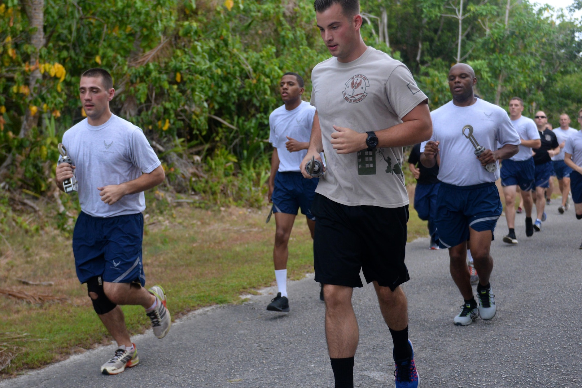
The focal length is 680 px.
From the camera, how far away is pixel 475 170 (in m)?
5.68

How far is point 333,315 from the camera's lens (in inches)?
141

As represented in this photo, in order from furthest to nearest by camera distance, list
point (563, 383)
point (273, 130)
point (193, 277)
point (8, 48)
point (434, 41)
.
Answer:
point (434, 41)
point (8, 48)
point (193, 277)
point (273, 130)
point (563, 383)

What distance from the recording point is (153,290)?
5439 mm

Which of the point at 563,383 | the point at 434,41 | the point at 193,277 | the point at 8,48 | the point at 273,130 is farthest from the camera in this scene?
the point at 434,41

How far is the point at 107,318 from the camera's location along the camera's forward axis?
5.04 meters

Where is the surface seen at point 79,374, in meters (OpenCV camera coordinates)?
(-1.54, 1.32, 4.89)

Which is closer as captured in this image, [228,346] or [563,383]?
[563,383]

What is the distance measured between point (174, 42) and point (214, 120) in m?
3.96

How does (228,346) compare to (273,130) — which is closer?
(228,346)

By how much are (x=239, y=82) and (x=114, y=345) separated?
894 centimetres

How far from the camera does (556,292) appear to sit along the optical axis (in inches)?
272

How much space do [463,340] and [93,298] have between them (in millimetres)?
2852

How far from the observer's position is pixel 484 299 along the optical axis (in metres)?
5.77

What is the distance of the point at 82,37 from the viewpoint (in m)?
11.8

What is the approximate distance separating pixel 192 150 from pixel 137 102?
110 inches

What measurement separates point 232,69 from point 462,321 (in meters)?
8.86

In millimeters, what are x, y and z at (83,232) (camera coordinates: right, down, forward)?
(-1526, 280, 4948)

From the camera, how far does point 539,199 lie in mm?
12168

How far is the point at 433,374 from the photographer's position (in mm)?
4500

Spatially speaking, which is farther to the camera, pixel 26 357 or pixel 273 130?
pixel 273 130

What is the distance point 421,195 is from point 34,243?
5.71 meters

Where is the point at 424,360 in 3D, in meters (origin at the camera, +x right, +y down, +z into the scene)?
(0.95, 1.19, 4.81)
